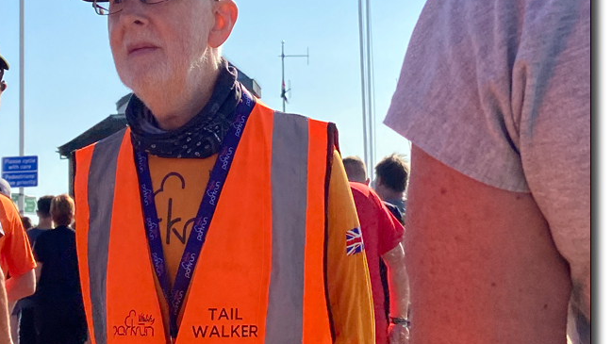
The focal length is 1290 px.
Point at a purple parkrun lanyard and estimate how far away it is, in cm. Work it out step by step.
Position in the image: (200, 216)
Edge pixels: (170, 336), (243, 90)
Apparent size = sqrt((243 - 170)^2 + (336 - 90)^2) = 257 px
True size ≈ 42.4 cm
Depth = focal length * true size / apparent size = 1290 * 42.4 / 257 = 212.8 cm
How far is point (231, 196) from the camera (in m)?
2.105
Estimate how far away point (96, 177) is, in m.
2.228
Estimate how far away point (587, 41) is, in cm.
152.3
